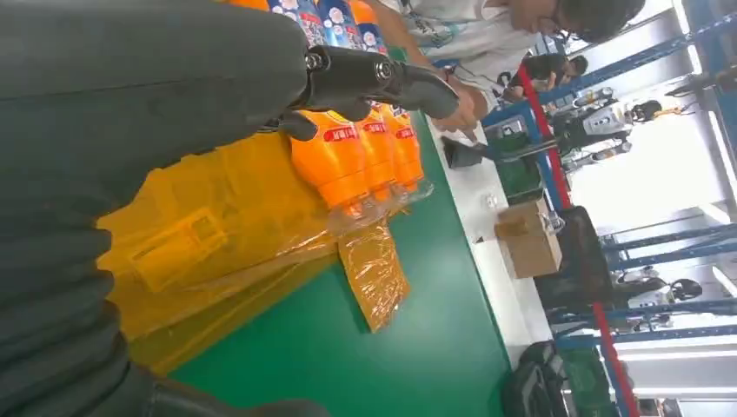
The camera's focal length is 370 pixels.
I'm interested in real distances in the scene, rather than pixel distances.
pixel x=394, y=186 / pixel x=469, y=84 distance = 25.7 inches.
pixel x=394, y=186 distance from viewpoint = 18.6 inches.
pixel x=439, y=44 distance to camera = 38.0 inches.
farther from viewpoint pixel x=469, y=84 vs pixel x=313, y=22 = Pixel x=469, y=84.
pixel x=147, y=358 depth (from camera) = 9.3 inches.
